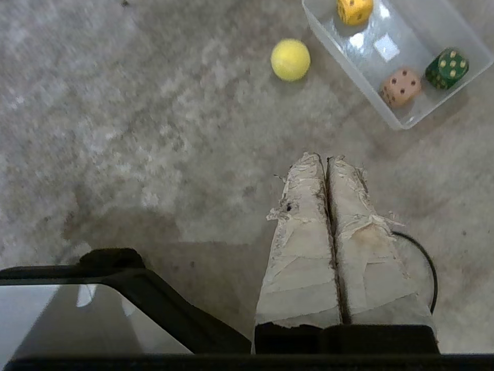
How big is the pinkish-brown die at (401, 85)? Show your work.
Real span ≈ 6.3 cm
Opposite edges: (384, 100), (416, 75)
Span in pixels = √((416 - 384)² + (100 - 75)²) = 41 px
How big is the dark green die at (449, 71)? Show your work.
Real span ≈ 5.0 cm
Opposite edges: (435, 58), (458, 80)
Span in pixels = √((458 - 435)² + (80 - 58)²) = 32 px
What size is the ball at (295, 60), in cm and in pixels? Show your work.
Real span ≈ 6.5 cm
Opposite edges: (270, 60), (310, 60)
Span in pixels = 310 - 270 = 40 px
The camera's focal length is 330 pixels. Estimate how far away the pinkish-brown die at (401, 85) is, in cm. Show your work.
Distance = focal length · real span / span in pixels = 330 · 6.3 / 41 = 50.7 cm
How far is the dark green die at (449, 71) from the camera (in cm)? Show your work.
Distance = focal length · real span / span in pixels = 330 · 5.0 / 32 = 51.6 cm
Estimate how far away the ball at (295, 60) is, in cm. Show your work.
Distance = focal length · real span / span in pixels = 330 · 6.5 / 40 = 53.6 cm
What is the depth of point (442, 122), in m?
0.576
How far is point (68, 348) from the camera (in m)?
0.347
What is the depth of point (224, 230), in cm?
59.5
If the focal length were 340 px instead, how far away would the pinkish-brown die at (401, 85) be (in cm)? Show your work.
Distance = focal length · real span / span in pixels = 340 · 6.3 / 41 = 52.2 cm
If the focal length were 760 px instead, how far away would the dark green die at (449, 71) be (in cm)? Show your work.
Distance = focal length · real span / span in pixels = 760 · 5.0 / 32 = 118.8 cm
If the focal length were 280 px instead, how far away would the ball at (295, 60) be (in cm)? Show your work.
Distance = focal length · real span / span in pixels = 280 · 6.5 / 40 = 45.5 cm
